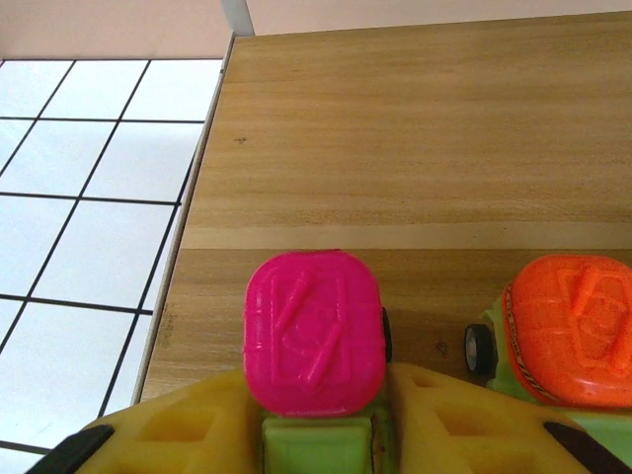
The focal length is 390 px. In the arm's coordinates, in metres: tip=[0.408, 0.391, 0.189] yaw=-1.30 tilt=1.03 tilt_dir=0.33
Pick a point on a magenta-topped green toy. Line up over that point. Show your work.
Magenta-topped green toy: pixel (314, 331)
Where the gripper would land: (324, 385)
Offset right in the picture ≈ 0.001 m
Offset up in the picture ≈ 0.002 m
Picture right, in the arm's axes = (cos(yaw), sin(yaw)) = (cos(-1.30), sin(-1.30)) = (0.267, -0.964)
Picture up, in the arm's axes = (-sin(yaw), cos(yaw)) = (0.964, 0.267)
Move = offset right · picture right + offset up · picture up = 0.001 · (0.267, -0.964) + 0.002 · (0.964, 0.267) = (0.002, 0.000) m
Goal = tip + move = (0.408, 0.391) + (0.002, 0.000) = (0.410, 0.391) m
Length of the move = √(0.002² + 0.000²) = 0.002 m
Lined up before moving (within 0.02 m)? 0.002 < 0.02, so yes
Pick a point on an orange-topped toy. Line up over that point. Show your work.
Orange-topped toy: pixel (573, 331)
Where the gripper would land: (324, 385)
Offset right in the picture ≈ 0.049 m
Offset up in the picture ≈ 0.003 m
Picture right, in the arm's axes = (cos(yaw), sin(yaw)) = (cos(-1.30), sin(-1.30)) = (0.267, -0.964)
Picture up, in the arm's axes = (-sin(yaw), cos(yaw)) = (0.964, 0.267)
Move = offset right · picture right + offset up · picture up = 0.049 · (0.267, -0.964) + 0.003 · (0.964, 0.267) = (0.016, -0.046) m
Goal = tip + move = (0.408, 0.391) + (0.016, -0.046) = (0.424, 0.345) m
Length of the move = √(0.016² + (-0.046)²) = 0.049 m
Lined up before moving (within 0.02 m)? 0.049 ≥ 0.02, so no
